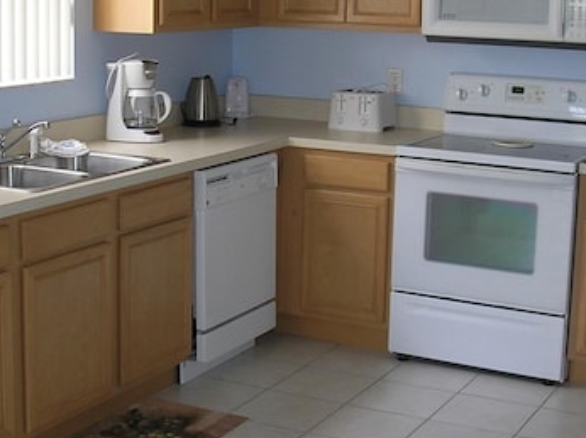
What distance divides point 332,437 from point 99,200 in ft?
3.84

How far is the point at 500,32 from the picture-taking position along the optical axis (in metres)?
5.00

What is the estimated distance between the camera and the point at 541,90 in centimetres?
528

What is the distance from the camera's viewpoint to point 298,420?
4498 millimetres

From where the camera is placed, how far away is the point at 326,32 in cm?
578

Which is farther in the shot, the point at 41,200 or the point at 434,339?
the point at 434,339

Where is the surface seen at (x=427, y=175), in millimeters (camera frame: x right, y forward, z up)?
(544, 4987, 179)

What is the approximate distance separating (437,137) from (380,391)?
117 cm

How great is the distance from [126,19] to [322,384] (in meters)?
1.65

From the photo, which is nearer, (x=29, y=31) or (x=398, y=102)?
(x=29, y=31)

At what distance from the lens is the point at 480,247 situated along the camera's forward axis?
4.97 meters

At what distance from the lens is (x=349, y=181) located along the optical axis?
5.20m

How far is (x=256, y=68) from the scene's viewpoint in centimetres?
600

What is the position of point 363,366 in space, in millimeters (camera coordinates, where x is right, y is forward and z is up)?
(290, 5121, -609)

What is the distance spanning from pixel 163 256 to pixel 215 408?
598 mm

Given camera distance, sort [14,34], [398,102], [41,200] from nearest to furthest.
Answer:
[41,200], [14,34], [398,102]

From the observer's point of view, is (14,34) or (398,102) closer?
(14,34)

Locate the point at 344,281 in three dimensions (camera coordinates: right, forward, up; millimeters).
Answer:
(221, 5298, -268)

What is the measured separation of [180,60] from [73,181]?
1611 millimetres

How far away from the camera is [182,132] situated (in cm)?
532

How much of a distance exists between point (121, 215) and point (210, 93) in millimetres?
1390

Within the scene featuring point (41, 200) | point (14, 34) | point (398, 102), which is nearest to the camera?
point (41, 200)

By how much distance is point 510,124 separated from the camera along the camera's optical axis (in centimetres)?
536
